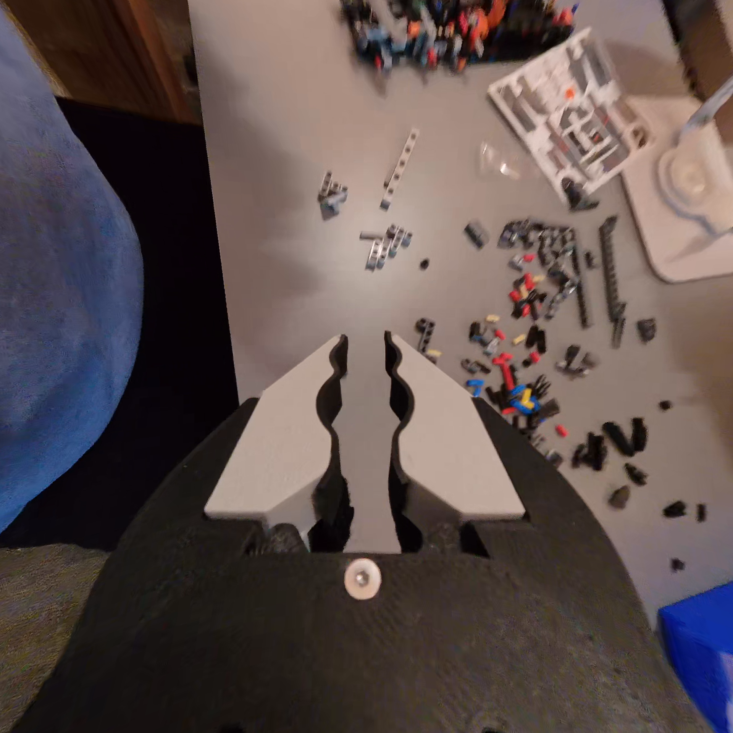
| the point at 541,247 rearward offset from the point at 312,256 (millimetres) | 45 |
| the point at 167,336 depth estimate (millimetres) | 288 |
| lens-to-point at 104,244 distance (millimetres) | 235 |
| measured depth of the point at 263,540 (millimetres) | 62 |
| the point at 693,124 depth estimate (millimetres) | 357 |
